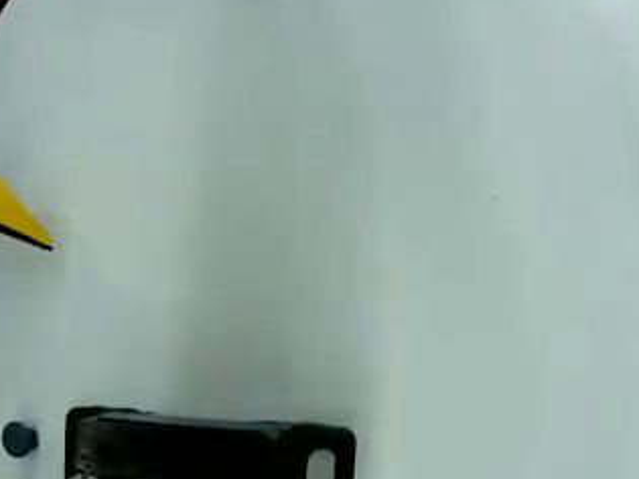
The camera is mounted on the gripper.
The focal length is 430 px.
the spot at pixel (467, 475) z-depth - 0.158 m
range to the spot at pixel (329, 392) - 0.171 m
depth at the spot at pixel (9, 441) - 0.153 m
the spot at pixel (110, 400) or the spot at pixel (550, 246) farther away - the spot at pixel (550, 246)
